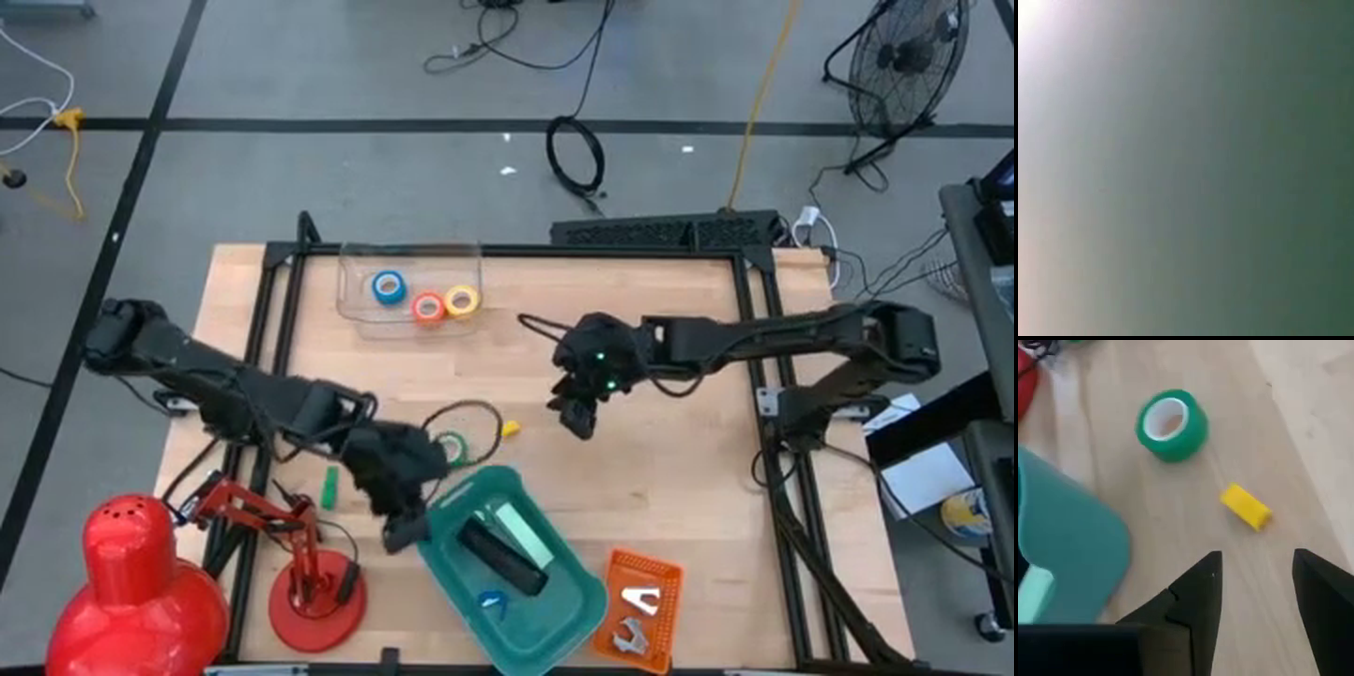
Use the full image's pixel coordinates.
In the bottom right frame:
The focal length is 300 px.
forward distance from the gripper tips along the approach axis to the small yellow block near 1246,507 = 4 in
